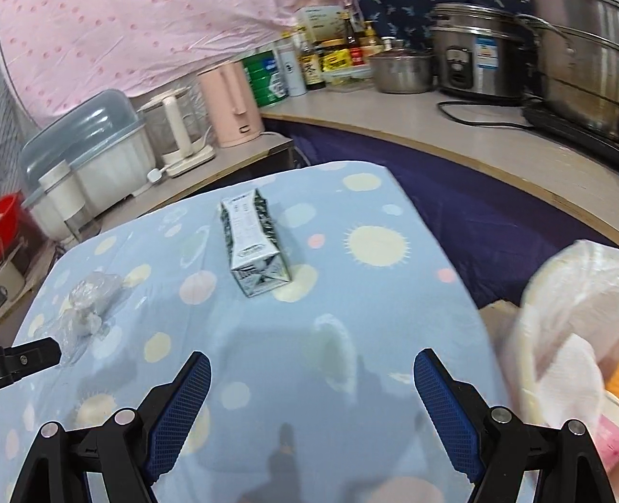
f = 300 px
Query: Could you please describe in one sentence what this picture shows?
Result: A robot's gripper is held over a table with a blue patterned cloth, with a small carton and a crumpled clear plastic bag on it, and kitchen counters holding pots, bottles and appliances behind.
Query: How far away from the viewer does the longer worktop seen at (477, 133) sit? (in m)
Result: 0.412
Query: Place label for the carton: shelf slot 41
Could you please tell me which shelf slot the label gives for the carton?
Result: Shelf slot 41
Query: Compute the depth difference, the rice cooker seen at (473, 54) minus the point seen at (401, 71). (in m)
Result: -0.162
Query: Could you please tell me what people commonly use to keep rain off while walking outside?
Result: An umbrella
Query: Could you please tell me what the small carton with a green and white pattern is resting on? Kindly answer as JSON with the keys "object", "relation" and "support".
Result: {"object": "small carton", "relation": "on", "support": "table with a blue patterned cloth"}
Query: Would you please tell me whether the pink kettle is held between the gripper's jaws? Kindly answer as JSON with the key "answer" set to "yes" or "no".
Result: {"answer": "no"}
